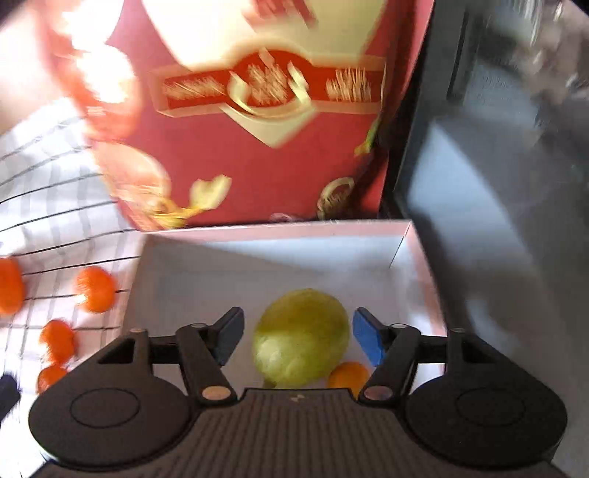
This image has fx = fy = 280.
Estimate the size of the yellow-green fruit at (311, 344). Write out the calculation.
True size ~ 5.4 cm
Edge pixels: (262, 316), (339, 361)
Size in the image = sqrt((339 - 262)**2 + (361 - 316)**2) = 89 px
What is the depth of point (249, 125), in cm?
13.5
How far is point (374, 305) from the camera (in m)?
0.213
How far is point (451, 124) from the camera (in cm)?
15.8
